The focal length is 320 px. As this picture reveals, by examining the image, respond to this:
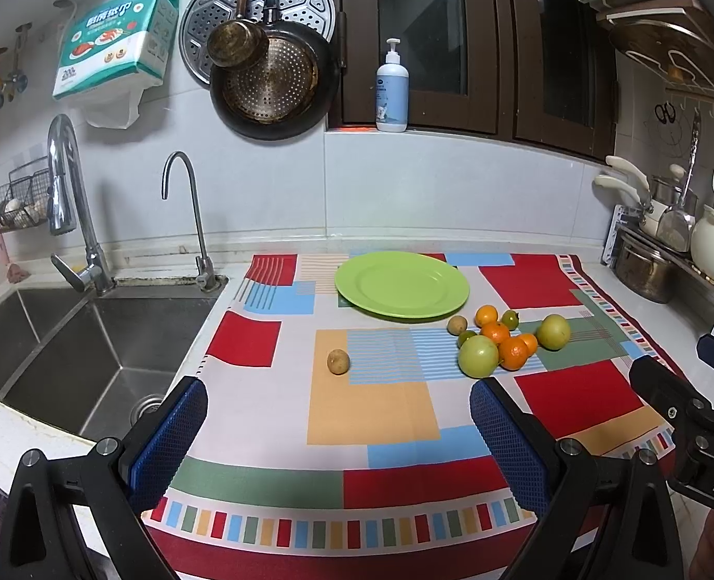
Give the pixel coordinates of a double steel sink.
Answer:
(62,346)

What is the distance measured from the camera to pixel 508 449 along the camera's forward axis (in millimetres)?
79

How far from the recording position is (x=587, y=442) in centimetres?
24.5

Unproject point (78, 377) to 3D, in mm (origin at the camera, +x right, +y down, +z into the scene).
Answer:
(-558, 180, 441)

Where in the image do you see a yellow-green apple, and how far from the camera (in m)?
(553, 332), 0.367 m

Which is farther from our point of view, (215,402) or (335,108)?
(335,108)

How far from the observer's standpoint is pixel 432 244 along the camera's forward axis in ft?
2.04

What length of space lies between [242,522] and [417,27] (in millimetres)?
806

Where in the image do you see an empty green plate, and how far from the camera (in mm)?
(401, 285), 523 mm

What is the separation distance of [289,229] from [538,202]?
53.6 cm

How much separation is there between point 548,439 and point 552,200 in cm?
69.8

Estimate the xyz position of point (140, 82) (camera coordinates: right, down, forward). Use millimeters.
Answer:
(-361, -356, 361)

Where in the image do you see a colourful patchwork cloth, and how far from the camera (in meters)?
[368, 419], 0.296 meters

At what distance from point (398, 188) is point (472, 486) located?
1.656 feet

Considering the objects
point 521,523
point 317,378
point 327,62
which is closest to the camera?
point 521,523

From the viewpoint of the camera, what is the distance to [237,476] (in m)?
0.23

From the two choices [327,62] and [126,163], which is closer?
[327,62]

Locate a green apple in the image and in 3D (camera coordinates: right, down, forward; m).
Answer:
(477,356), at (0.135, 0.074, 0.331)

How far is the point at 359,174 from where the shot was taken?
56.0 cm

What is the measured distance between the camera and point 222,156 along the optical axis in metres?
0.52

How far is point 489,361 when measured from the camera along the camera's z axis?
329 mm

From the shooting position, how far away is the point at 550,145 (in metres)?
0.60
